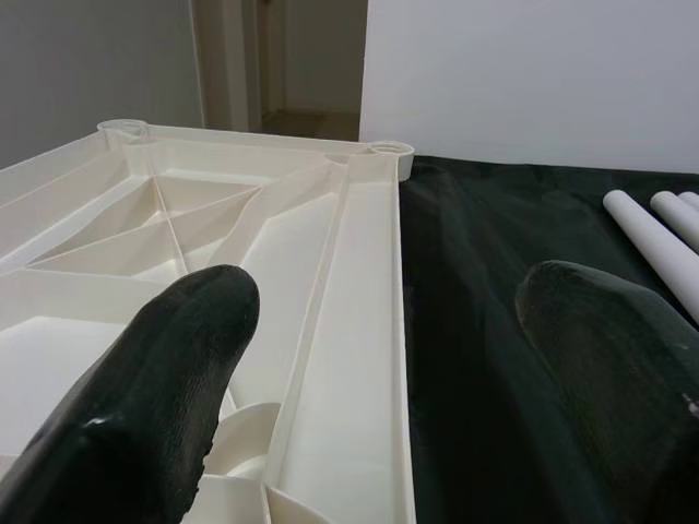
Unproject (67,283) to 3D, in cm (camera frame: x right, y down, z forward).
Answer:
(-16.9, 1.4, 26.0)

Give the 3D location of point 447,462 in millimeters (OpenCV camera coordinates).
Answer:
(42, 91, 197)

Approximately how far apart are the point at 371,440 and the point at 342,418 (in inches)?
0.62

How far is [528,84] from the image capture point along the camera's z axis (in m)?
0.553

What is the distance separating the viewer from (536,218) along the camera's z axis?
461 mm

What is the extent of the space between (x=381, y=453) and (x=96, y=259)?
0.768 ft

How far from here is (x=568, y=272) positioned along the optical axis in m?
0.087

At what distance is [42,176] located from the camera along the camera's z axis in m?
0.406

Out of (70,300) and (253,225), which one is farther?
(253,225)

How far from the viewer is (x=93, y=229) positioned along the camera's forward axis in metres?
0.324

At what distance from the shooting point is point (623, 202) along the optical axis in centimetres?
47.0

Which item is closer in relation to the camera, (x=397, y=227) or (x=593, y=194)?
(x=397, y=227)

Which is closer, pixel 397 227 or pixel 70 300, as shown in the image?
pixel 70 300

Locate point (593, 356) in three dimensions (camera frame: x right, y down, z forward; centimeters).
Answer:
(3.9, 1.6, 7.2)

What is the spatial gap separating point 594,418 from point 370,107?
0.551 metres

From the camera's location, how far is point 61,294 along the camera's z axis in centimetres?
25.7

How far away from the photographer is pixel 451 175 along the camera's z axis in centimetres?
55.8

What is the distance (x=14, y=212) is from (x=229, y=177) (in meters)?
0.208

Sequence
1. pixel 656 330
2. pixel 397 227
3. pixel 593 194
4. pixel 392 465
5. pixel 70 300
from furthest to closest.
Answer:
pixel 593 194 → pixel 397 227 → pixel 70 300 → pixel 392 465 → pixel 656 330

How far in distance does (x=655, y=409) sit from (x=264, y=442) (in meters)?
0.142

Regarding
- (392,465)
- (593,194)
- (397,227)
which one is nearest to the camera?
(392,465)

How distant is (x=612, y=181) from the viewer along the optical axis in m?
0.551

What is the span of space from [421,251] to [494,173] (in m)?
0.250
